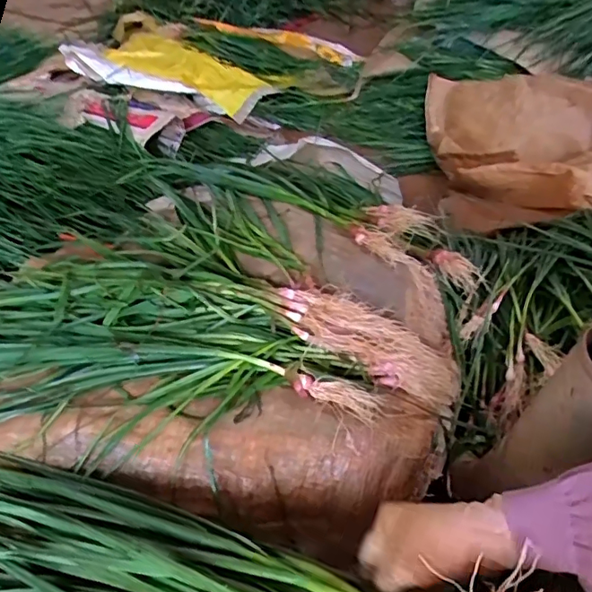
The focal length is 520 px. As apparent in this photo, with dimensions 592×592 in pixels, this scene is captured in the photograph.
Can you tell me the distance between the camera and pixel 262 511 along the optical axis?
540 mm

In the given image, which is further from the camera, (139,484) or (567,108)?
(567,108)

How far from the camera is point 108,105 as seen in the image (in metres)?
1.365

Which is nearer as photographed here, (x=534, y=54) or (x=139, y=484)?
(x=139, y=484)

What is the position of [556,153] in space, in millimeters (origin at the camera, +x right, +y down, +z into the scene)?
(680, -371, 1367)

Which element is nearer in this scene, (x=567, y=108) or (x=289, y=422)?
(x=289, y=422)

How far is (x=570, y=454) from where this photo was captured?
52.5cm

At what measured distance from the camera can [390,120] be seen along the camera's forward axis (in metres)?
1.637

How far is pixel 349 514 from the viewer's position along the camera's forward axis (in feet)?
1.840

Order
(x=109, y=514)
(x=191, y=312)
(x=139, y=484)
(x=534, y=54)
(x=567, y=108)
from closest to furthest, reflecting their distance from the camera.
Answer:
(x=109, y=514), (x=139, y=484), (x=191, y=312), (x=567, y=108), (x=534, y=54)

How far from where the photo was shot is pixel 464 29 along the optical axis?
1725 millimetres

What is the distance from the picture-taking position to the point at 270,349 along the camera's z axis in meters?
0.637

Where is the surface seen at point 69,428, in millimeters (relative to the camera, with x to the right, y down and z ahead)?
(-247, 144, 572)

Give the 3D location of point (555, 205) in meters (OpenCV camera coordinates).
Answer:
(0.569, -0.198, 1.149)

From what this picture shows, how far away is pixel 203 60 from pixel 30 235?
30.39 inches

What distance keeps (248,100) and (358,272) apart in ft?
2.747

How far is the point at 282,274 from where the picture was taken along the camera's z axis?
2.470 feet

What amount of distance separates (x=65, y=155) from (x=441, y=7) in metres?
1.394

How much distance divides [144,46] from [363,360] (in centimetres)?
138.2

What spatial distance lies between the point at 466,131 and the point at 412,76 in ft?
1.455

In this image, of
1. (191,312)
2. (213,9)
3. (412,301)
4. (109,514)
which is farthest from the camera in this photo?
(213,9)

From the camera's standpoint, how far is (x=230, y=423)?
0.567 m

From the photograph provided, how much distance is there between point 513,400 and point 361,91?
1287 mm
